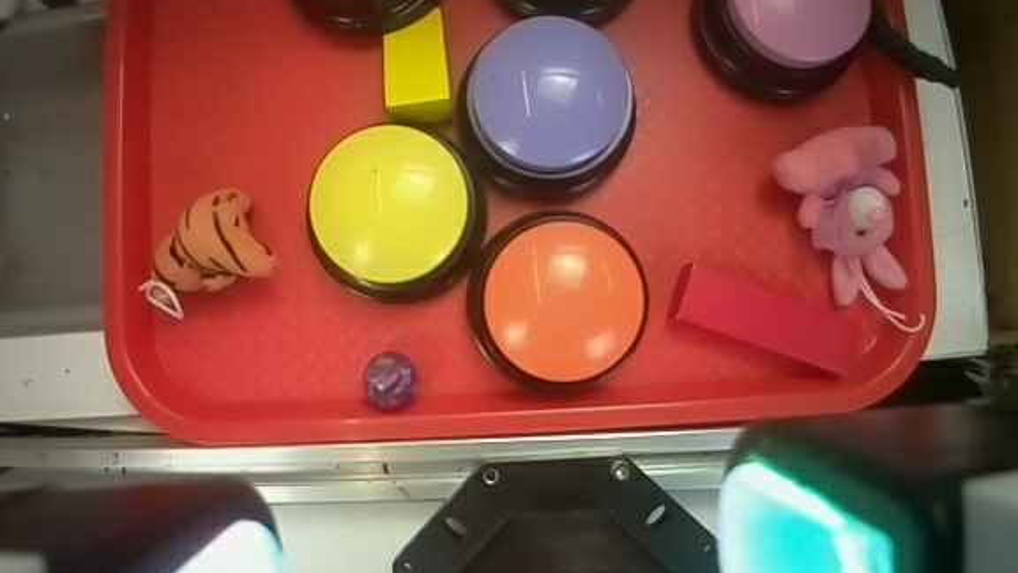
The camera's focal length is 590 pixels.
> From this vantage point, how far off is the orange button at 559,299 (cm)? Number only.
25.4
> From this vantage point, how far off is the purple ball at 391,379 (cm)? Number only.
26.9
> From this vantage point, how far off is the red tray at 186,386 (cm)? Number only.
28.3
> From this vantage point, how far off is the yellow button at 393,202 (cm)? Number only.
25.4
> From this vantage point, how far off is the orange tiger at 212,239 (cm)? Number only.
24.6
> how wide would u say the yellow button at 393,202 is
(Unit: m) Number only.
0.078
